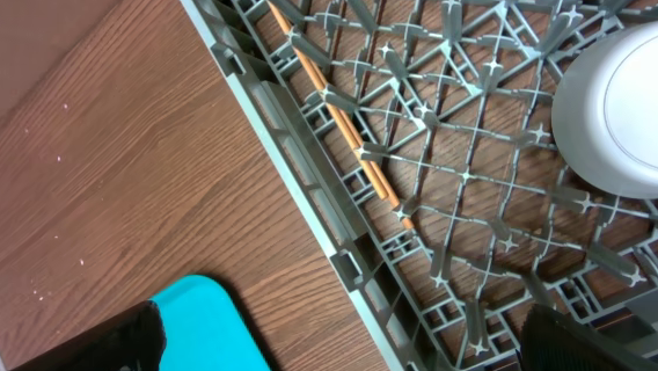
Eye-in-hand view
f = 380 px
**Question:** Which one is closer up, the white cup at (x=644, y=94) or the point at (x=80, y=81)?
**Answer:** the white cup at (x=644, y=94)

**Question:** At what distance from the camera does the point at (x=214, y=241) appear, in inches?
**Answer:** 17.1 inches

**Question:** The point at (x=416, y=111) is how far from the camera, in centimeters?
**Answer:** 34.2 centimeters

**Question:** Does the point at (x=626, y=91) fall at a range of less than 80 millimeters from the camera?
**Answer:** no

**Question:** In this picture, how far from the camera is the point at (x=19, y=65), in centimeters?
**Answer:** 47.5 centimeters

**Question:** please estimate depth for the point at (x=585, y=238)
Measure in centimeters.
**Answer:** 30.2 centimeters

